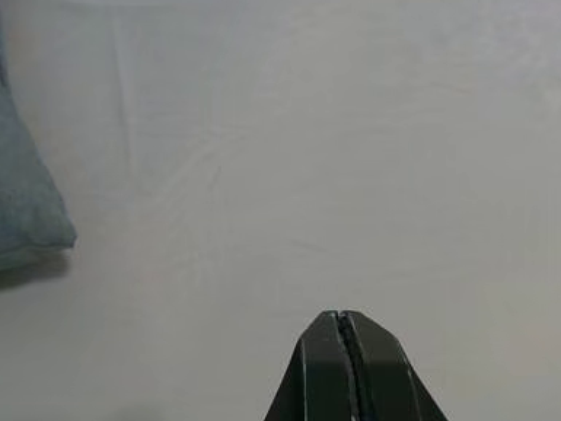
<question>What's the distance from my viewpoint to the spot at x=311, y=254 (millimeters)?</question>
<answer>323</answer>
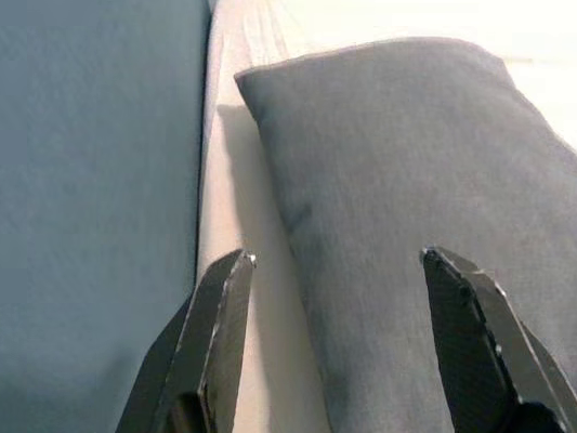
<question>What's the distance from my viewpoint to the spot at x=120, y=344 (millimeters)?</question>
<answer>193</answer>
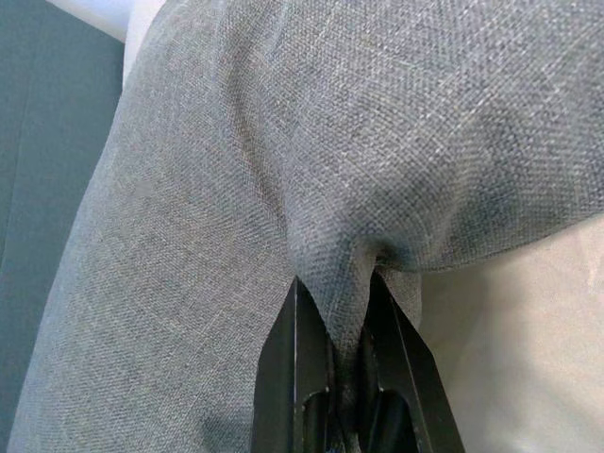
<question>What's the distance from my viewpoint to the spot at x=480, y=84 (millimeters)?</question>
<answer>63</answer>
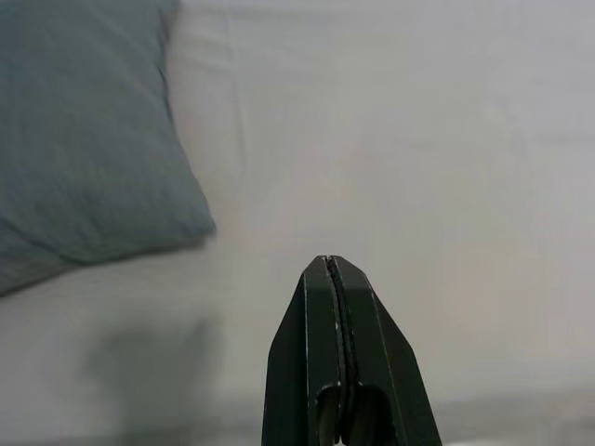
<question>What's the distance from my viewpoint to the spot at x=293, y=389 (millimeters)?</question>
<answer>65</answer>
